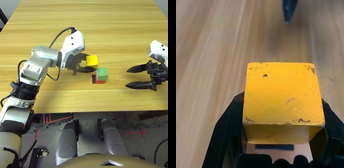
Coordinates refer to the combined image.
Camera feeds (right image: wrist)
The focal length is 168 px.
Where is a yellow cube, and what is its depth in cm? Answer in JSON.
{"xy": [281, 100], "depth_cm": 8.8}
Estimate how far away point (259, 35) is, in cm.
32.5
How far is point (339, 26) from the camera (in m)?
0.313
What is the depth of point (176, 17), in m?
0.389
